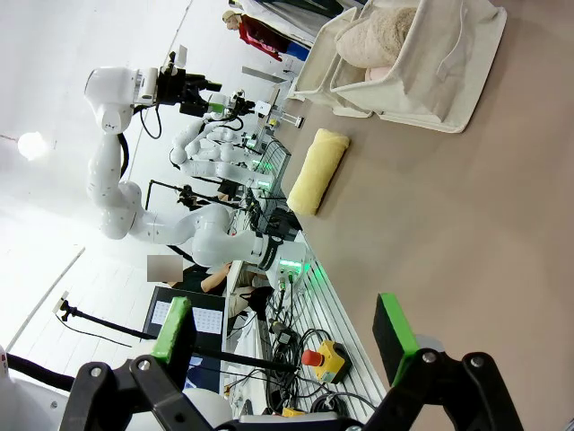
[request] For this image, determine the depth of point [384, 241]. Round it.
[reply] Its depth is about 49 centimeters.
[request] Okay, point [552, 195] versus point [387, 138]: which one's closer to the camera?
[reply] Point [552, 195] is nearer the lens.
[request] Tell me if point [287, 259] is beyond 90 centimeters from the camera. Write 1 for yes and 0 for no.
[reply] 1
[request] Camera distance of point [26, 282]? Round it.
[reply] The depth is 273 centimeters.
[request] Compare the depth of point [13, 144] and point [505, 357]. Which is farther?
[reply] Point [13, 144] is the more distant one.
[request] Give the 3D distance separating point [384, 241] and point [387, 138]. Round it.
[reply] I'd say 21 centimeters.
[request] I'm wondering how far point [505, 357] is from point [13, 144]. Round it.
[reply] Best guess: 571 centimeters.
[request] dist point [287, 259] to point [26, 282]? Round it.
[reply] Just about 335 centimeters.
